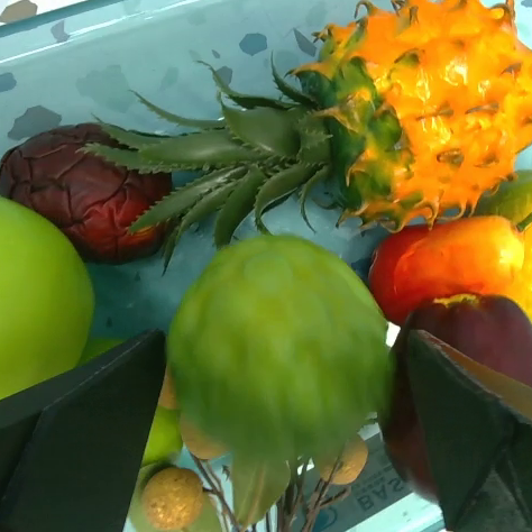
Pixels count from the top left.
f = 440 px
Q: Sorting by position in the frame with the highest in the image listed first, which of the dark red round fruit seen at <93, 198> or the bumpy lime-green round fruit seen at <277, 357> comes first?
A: the dark red round fruit
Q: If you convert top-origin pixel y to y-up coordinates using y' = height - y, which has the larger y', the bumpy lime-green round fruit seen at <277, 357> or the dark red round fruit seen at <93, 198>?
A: the dark red round fruit
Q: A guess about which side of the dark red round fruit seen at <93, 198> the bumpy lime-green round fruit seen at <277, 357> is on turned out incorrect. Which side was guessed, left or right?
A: left
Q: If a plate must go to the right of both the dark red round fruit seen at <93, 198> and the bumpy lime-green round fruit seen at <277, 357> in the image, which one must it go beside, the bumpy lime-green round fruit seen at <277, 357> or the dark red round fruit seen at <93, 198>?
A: the bumpy lime-green round fruit
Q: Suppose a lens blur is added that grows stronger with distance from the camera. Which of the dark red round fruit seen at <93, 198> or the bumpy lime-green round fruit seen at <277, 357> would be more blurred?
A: the dark red round fruit
